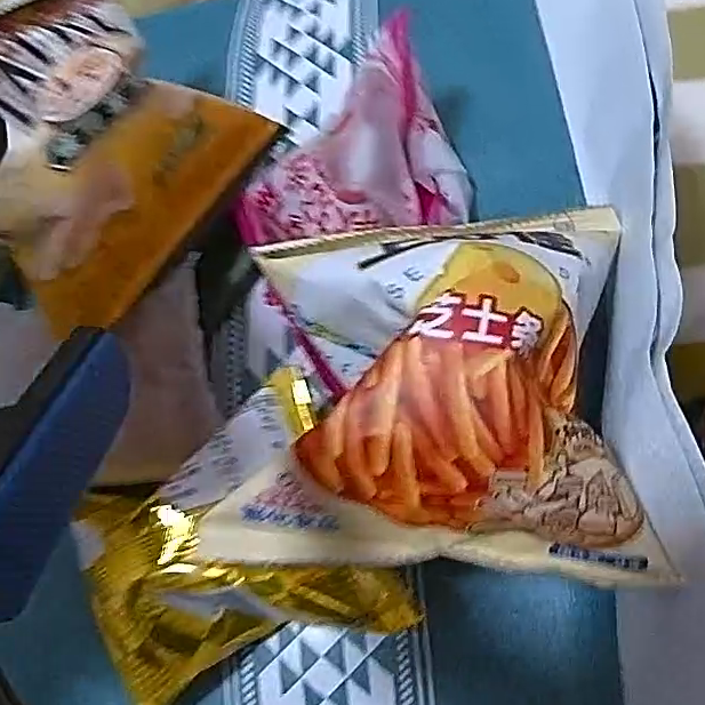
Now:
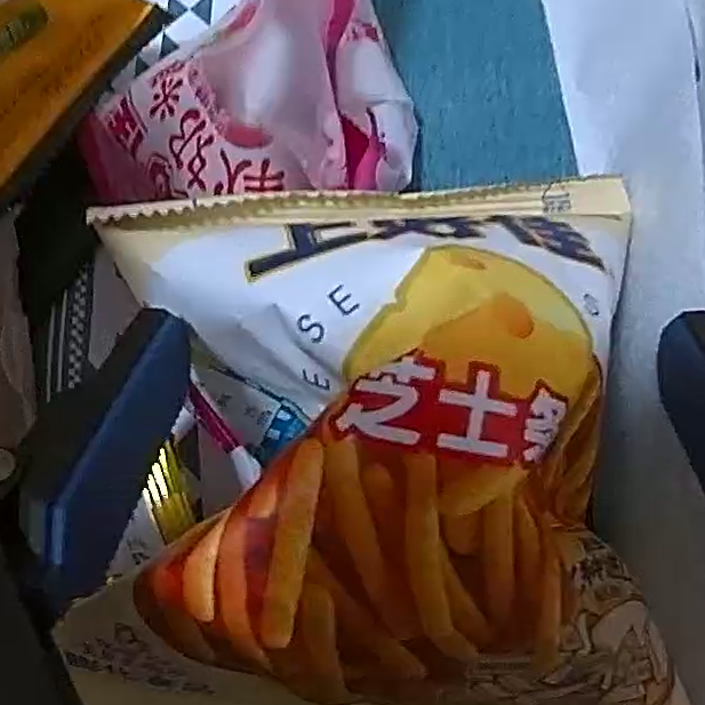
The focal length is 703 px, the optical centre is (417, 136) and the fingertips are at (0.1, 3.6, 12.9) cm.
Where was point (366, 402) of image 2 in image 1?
[424, 318]
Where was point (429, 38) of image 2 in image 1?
[478, 124]
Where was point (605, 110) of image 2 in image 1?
[602, 159]
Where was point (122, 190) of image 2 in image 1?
[272, 236]
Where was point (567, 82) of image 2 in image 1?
[577, 143]
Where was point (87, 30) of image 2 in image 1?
[233, 138]
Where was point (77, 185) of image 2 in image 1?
[233, 244]
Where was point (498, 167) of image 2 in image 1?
[528, 207]
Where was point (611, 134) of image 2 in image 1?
[607, 176]
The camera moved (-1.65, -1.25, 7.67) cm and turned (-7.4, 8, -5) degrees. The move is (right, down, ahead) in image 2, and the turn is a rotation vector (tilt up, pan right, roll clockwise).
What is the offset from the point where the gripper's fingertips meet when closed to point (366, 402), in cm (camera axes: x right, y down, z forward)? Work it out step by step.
In image 1: (424, 318)
Lens distortion: significant, but it mostly cancels in the depth
Corrected for the turn = (424, 318) rotated by (7.4, -8, 5) degrees = (315, 221)
Shift in y = 221 - 402 = -181 px
Pixels from centre = 221 - 136 = 85 px
Depth = (focal length * move down - pixels from centre * move ahead) / shift = (703 * (-1.25) - 85 * 7.67) / (-181) = (-878.75 - 651.95) / (-181) = -1530.7 / (-181) = 8.5 cm
Right of the camera ~ -0.6 cm
Down from the camera ~ 3.4 cm
From the fingertips = (right, down, depth) - fingertips = (-0.6, 3.4, 8.5) - (0.1, 3.6, 12.9) = (-0.7, -0.2, -4.4) cm
If I closed now, would that point be between the fingertips? maybe
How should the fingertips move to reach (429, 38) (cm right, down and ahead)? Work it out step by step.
In image 1: (478, 124)
Lens distortion: small
Corrected for the turn = (478, 124) rotated by (7.4, -8, 5) degrees = (385, 34)
Shift in x = 385 - 429 = -44 px
Pixels from centre = 385 - 417 = -32 px
Depth = (focal length * move right - pixels from centre * move ahead) / shift = (703 * (-1.65) - (-32) * 7.67) / (-44) = (-1159.95 - (-245.44)) / (-44) = -914.51 / (-44) = 20.8 cm
Right of the camera = (x - centre x) * depth / focal length = (429 - 417) * 20.8 / 703 = 0.4 cm
Down from the camera = (y - centre y) * depth / focal length = (38 - 136) * 20.8 / 703 = -2.9 cm
From the fingertips = (right, down, depth) - fingertips = (0.4, -2.9, 20.8) - (0.1, 3.6, 12.9) = (0.3, -6.5, 7.9) cm
If I closed now, would that point be between the fingertips? no
